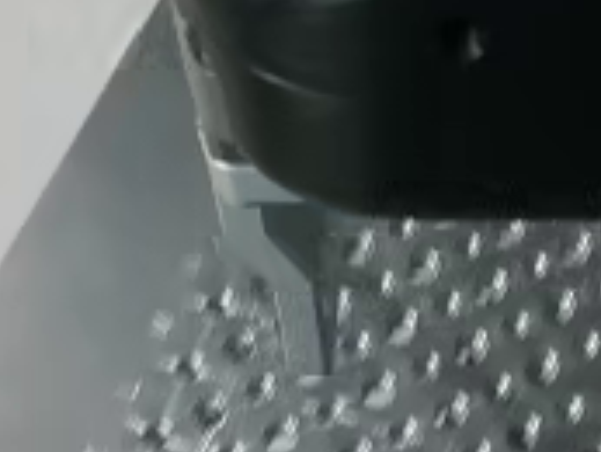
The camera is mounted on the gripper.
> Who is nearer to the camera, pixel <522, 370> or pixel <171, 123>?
Pixel <522, 370>
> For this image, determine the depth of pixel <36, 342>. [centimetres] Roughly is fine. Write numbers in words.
Twenty-nine centimetres
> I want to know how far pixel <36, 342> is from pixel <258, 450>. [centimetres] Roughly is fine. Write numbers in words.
Seven centimetres
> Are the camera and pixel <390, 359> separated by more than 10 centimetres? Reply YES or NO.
YES
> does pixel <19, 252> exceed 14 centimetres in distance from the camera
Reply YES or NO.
YES
